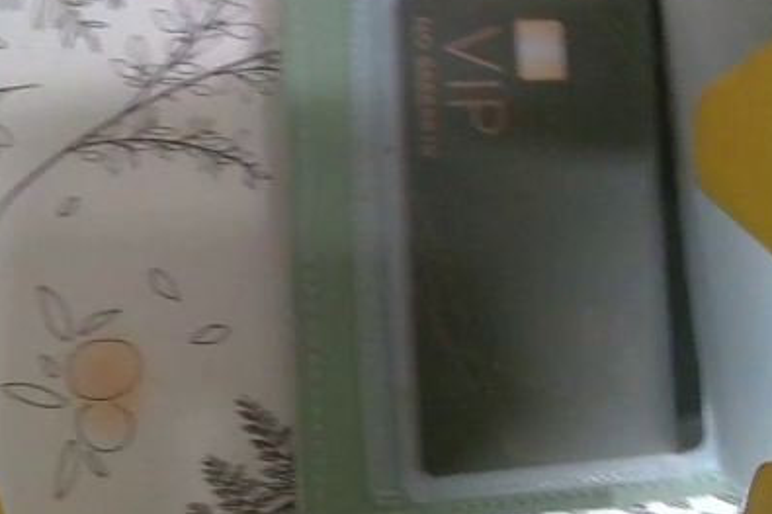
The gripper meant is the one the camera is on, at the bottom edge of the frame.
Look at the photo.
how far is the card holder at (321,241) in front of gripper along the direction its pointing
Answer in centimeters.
5.2 centimeters
